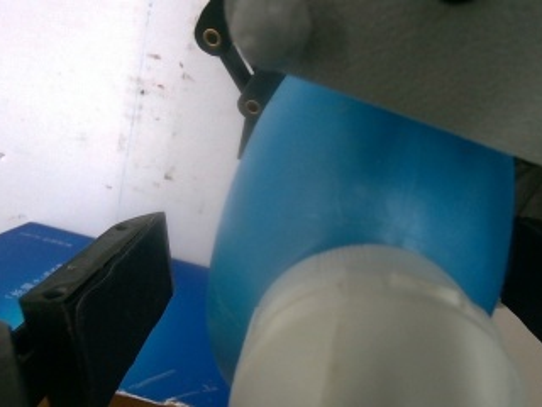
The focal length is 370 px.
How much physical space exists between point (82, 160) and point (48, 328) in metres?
0.321

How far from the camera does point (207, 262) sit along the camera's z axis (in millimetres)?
366

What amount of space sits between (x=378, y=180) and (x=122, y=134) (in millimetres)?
320

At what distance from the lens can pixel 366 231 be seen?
6.0cm

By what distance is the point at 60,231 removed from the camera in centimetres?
36.5

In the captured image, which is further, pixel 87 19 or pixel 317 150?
pixel 87 19

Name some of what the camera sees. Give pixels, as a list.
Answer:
- white cap [371, 340]

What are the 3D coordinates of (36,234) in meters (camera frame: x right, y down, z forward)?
(-0.214, 0.029, 0.349)

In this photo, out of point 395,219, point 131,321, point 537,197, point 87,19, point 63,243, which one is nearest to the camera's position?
point 395,219

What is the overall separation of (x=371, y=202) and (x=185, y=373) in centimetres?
21.6

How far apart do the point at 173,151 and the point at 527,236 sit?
30.3cm

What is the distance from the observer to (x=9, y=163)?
0.357 meters

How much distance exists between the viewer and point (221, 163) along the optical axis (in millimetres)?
337

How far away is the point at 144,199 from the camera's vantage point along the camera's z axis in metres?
0.353

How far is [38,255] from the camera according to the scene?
319 mm

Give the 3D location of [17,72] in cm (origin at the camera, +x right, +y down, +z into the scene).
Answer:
(-21.9, -11.4, 33.2)

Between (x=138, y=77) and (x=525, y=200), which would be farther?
(x=525, y=200)

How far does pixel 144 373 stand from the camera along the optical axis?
8.99 inches
